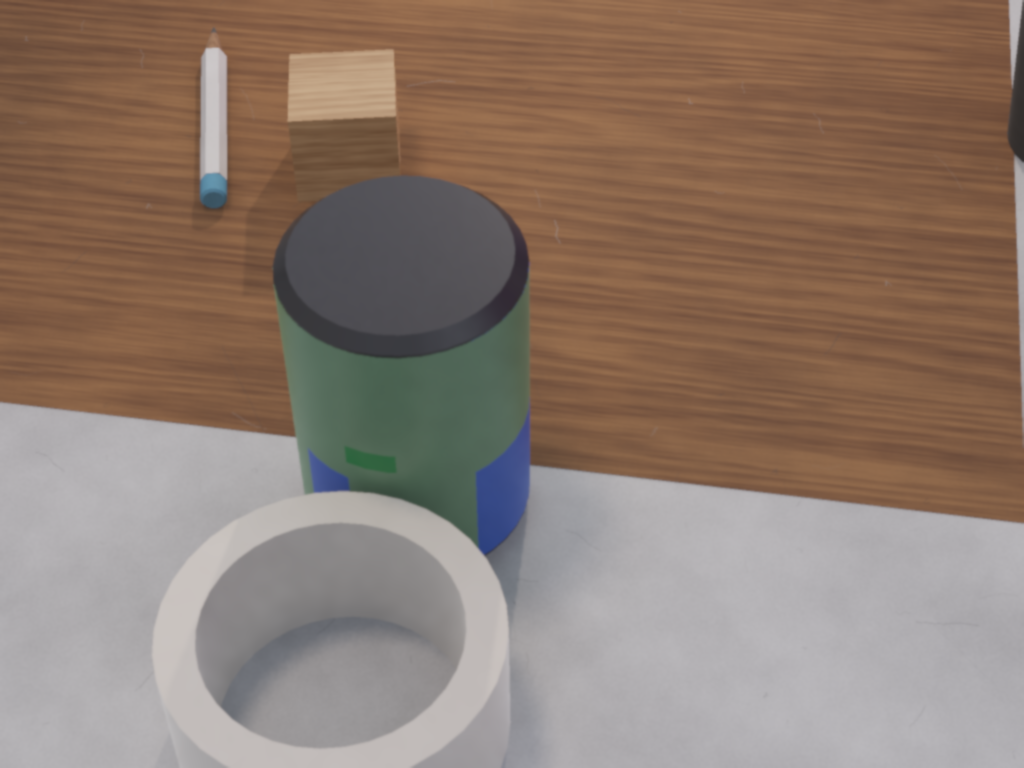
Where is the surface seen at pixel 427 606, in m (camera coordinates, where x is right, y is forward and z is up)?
(-0.026, 0.557, -0.067)

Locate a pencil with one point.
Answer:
[213, 125]

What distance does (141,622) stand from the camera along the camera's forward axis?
1.890 ft

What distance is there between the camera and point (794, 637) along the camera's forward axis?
0.570m

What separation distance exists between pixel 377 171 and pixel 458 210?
6.45 inches

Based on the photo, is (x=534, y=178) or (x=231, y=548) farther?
(x=534, y=178)

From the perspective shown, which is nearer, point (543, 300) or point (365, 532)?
point (365, 532)

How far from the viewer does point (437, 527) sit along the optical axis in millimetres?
540

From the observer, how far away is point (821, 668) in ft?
1.845

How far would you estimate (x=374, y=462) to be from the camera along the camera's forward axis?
1.778 feet

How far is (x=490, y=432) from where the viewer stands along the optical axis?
54.5cm

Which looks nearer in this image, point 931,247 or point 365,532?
point 365,532

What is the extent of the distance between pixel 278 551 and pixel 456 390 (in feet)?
0.245

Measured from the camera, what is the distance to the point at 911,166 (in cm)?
71.6

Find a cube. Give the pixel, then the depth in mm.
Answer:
(342, 120), 678 mm

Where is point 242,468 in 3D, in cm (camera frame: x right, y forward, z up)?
(-9.0, 61.8, -2.8)

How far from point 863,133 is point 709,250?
0.093m

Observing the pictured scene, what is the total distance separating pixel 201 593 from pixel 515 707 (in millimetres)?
102

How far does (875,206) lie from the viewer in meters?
0.701
